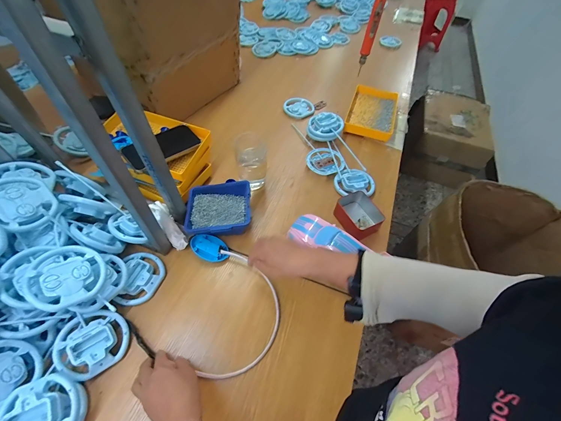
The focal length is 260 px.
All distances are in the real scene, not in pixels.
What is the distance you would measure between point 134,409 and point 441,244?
920 mm

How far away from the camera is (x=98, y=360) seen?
16.81 inches

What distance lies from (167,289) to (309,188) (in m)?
0.394

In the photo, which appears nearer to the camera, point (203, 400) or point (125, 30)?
point (203, 400)

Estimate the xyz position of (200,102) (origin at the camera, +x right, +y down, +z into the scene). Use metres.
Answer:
(-0.251, -0.340, 0.822)

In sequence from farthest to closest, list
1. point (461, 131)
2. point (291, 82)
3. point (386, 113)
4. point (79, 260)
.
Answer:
1. point (461, 131)
2. point (291, 82)
3. point (386, 113)
4. point (79, 260)

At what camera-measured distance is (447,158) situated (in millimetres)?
1417

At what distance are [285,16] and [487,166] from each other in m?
1.273

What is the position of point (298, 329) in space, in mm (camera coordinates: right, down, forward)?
(35, 231, 507)

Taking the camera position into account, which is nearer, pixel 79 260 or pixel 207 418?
pixel 207 418

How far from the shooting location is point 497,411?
0.156 m

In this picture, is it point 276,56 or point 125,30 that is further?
point 276,56

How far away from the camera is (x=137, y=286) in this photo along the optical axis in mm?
502

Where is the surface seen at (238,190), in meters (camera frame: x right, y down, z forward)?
(-0.095, -0.046, 0.594)

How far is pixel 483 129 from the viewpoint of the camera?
4.238 feet

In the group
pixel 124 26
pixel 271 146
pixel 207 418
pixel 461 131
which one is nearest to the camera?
pixel 207 418

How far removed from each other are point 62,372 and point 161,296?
0.170 m

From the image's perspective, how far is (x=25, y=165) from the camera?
520 millimetres

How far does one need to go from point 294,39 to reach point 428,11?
0.970 meters

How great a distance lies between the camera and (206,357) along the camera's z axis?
46.7 cm

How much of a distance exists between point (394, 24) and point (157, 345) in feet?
4.627

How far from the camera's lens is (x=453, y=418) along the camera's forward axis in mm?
166

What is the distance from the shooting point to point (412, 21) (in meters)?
1.062
